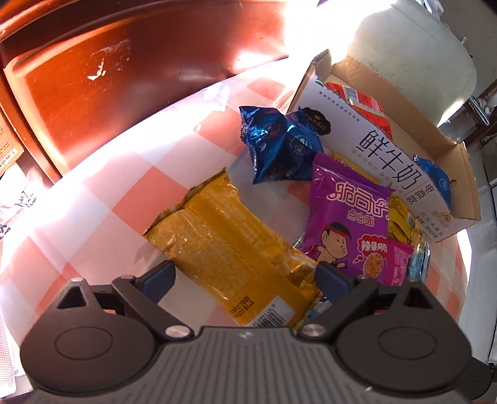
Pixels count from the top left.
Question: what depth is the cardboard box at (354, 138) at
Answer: Roughly 8.9 inches

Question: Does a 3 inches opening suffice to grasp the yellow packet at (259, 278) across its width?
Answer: Yes

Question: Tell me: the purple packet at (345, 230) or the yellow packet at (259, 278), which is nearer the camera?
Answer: The yellow packet

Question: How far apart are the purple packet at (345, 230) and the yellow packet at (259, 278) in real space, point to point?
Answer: Roughly 3.2 inches

